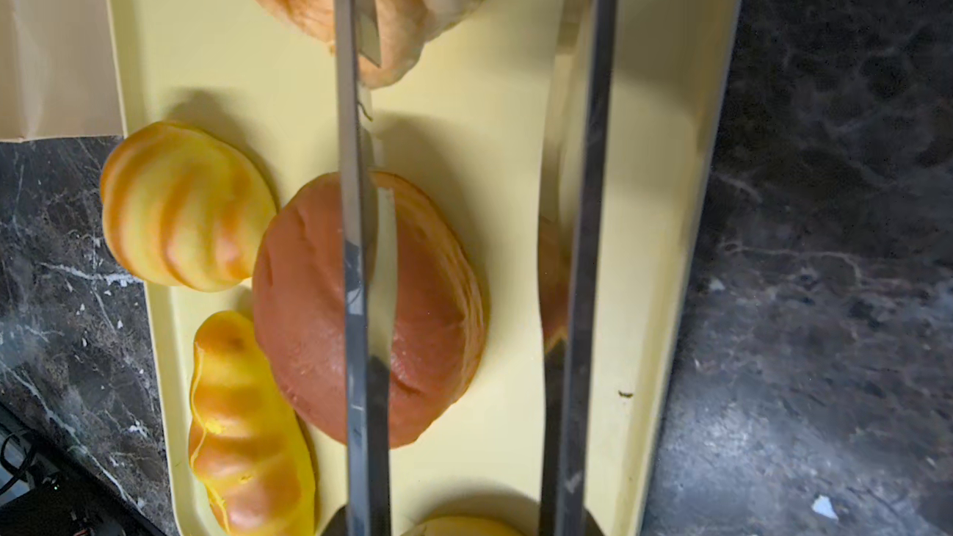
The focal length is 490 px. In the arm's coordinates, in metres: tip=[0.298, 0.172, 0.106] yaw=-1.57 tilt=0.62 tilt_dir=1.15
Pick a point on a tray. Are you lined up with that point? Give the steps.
Tray: pixel (219, 67)
Spot straight below the gripper: (593, 357)
Offset right in the image ≈ -0.178 m
Offset up in the image ≈ 0.092 m
Image right, in the arm's axes = (cos(yaw), sin(yaw)) = (cos(-1.57), sin(-1.57)) = (0.001, -1.000)
Image up, in the arm's axes = (-sin(yaw), cos(yaw)) = (1.000, 0.001)
Move = offset right × image right + offset up × image up = -0.178 × (0.001, -1.000) + 0.092 × (1.000, 0.001) = (0.092, 0.178) m
New position = tip + move = (0.298, 0.172) + (0.092, 0.178) = (0.390, 0.350) m
Distance to move = √(0.092² + 0.178²) = 0.200 m
Lined up (within 0.02 m)? 0.200 ≥ 0.02, so no
